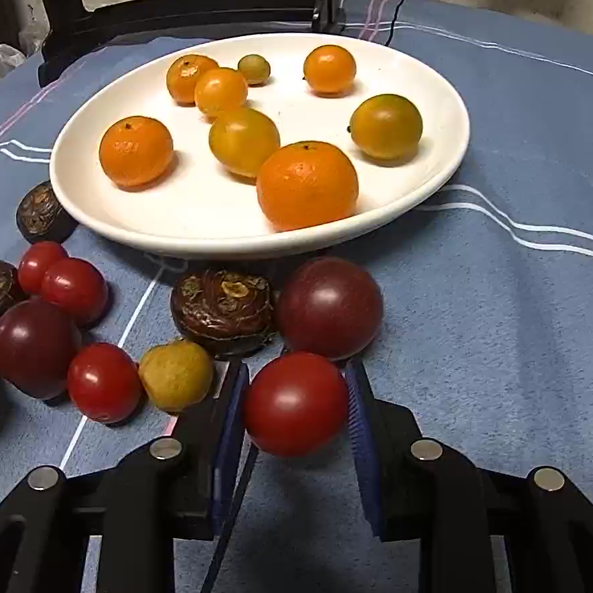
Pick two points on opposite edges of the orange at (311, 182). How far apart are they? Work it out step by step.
Actual size ≈ 4.4 cm
Opposite edges: (257, 192), (356, 174)
Size in pixels = √((356 - 257)² + (192 - 174)²) = 101 px
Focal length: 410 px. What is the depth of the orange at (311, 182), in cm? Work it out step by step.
Distance = focal length × actual size / size in pixels = 410 × 4.4 / 101 = 17.9 cm
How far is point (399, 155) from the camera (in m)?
0.218
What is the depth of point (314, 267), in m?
0.149
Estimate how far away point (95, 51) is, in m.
0.440
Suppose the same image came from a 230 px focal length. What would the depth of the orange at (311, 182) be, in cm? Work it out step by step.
Distance = focal length × actual size / size in pixels = 230 × 4.4 / 101 = 10.0 cm
